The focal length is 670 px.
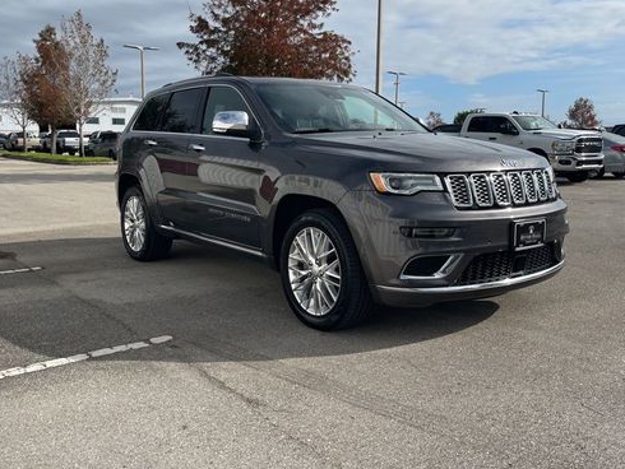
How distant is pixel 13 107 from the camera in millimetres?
47071

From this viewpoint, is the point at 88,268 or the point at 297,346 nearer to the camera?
the point at 297,346

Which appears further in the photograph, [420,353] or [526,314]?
[526,314]

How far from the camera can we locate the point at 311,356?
4.20m

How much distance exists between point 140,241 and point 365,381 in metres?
4.13

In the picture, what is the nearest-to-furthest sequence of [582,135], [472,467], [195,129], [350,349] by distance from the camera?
1. [472,467]
2. [350,349]
3. [195,129]
4. [582,135]

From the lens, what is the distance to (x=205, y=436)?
3.16 metres

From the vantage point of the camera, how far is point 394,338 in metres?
4.50

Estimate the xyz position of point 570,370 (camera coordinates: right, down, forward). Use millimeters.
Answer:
(1508, 793, 3893)

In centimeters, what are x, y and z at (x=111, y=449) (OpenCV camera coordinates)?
(-89, 95, 306)

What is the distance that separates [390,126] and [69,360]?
311 cm

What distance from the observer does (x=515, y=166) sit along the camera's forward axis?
4.47 m

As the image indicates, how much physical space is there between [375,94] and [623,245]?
385cm

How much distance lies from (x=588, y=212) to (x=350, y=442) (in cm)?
955

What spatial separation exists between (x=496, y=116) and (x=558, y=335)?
573 inches

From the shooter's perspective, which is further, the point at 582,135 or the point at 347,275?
the point at 582,135

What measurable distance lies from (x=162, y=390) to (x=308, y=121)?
2.50 m

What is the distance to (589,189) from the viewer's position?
631 inches

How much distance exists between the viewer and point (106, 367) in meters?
4.06

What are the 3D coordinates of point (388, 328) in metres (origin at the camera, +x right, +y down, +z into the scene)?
(0.53, 0.66, 4.72)

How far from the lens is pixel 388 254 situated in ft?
13.7

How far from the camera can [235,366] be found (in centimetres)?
404

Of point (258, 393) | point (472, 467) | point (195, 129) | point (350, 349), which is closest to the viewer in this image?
point (472, 467)
